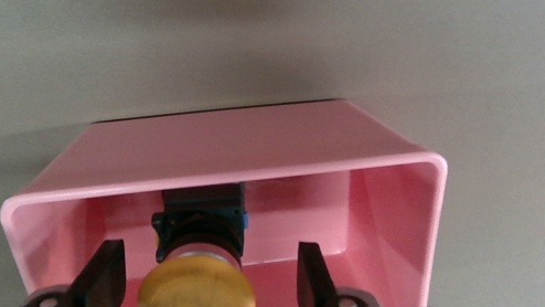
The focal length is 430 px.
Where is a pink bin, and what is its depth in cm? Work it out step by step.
Position in the image: (309, 160)
Edges: (15, 261), (437, 222)
Size in pixels = √((437 − 15)² + (261 − 222)²) = 424 px
Actual size ≈ 14.2 cm
Depth = focal length × actual size ÷ size in pixels = 430 × 14.2 ÷ 424 = 14.4 cm
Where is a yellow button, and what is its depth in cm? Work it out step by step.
Position in the image: (196, 300)
Edges: (138, 303), (255, 303)
Size in pixels = 255 − 138 = 117 px
Actual size ≈ 3.8 cm
Depth = focal length × actual size ÷ size in pixels = 430 × 3.8 ÷ 117 = 14.0 cm
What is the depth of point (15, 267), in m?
0.220
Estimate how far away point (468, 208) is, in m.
0.239
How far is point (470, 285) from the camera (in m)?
0.261
